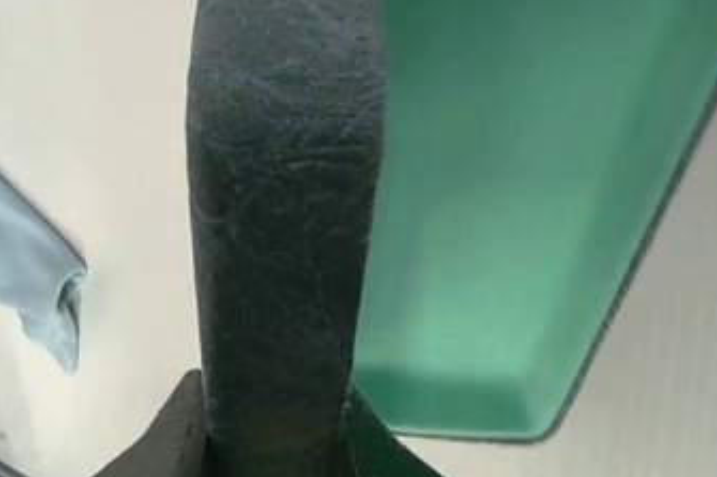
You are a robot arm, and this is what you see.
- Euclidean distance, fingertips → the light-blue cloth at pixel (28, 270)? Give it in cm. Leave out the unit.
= 27.1
